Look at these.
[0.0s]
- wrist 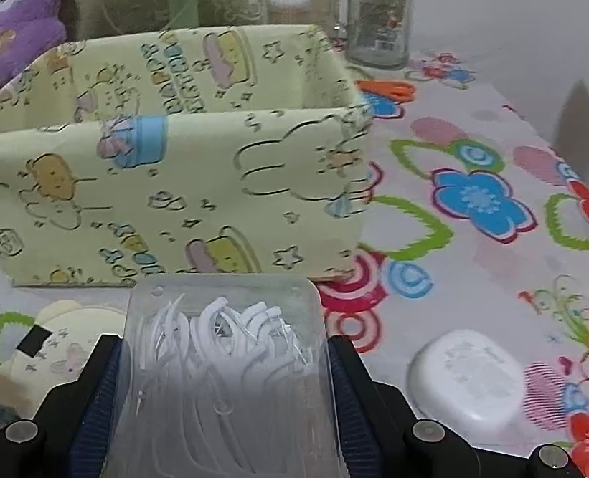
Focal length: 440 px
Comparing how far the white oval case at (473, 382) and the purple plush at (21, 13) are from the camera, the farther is the purple plush.
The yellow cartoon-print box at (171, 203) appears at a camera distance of 18.3 centimetres.
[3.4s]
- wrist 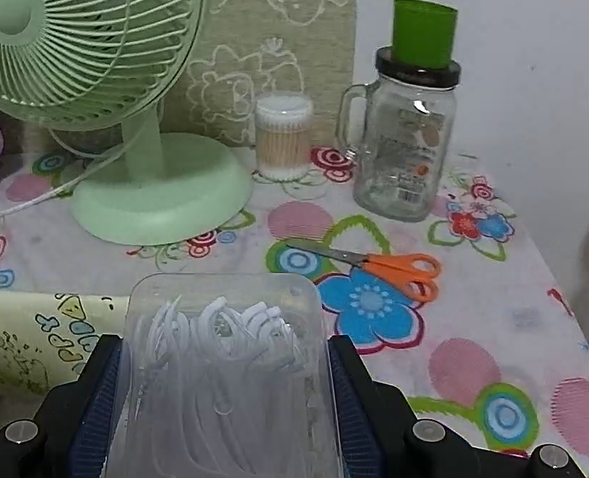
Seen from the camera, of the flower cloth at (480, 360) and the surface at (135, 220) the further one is the surface at (135, 220).
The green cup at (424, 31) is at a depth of 29.6 centimetres.
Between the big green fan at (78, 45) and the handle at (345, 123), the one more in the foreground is the big green fan.
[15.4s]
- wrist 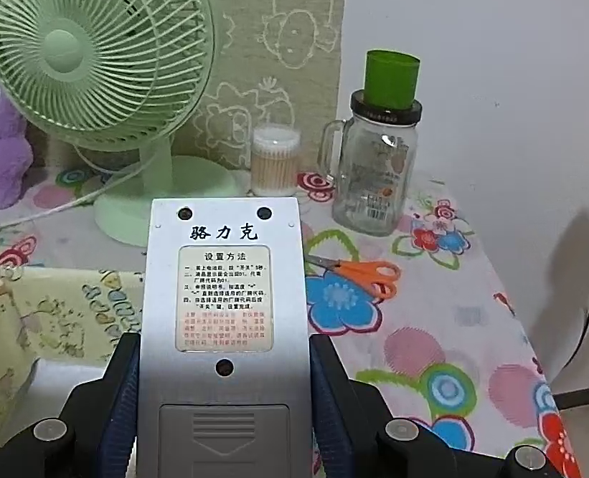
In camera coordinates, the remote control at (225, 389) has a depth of 10.2 centimetres.
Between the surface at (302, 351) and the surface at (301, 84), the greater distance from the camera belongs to the surface at (301, 84).
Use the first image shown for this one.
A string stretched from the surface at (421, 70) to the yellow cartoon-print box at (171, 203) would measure 42.3 centimetres.
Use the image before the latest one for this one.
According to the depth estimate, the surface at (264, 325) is 13.0 centimetres from the camera.
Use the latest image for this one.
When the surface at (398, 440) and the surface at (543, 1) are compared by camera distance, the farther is the surface at (543, 1).
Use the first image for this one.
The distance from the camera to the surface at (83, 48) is 26.7 centimetres.
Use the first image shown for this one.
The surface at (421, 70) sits 49.8 centimetres from the camera.
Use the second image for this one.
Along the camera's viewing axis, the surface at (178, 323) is 12.6 centimetres out.
